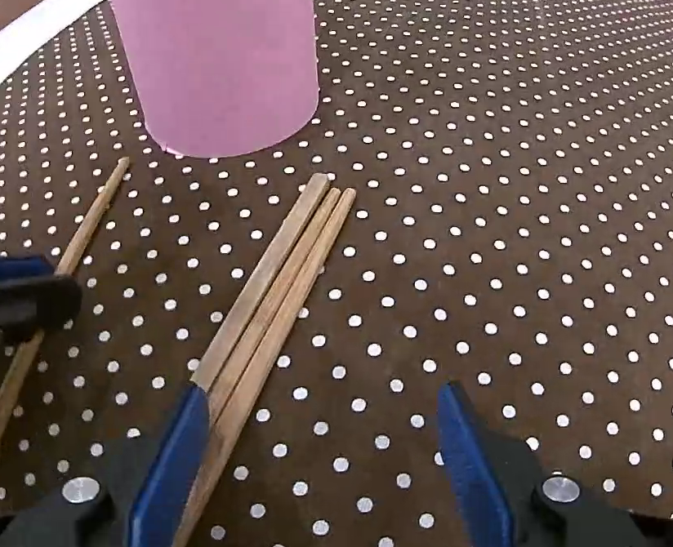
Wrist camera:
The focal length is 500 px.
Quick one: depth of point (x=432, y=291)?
approximately 15.9 cm

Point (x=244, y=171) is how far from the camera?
approximately 19.1 cm

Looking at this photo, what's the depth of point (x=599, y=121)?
approximately 21.8 cm

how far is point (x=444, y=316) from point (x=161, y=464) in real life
approximately 9.8 cm

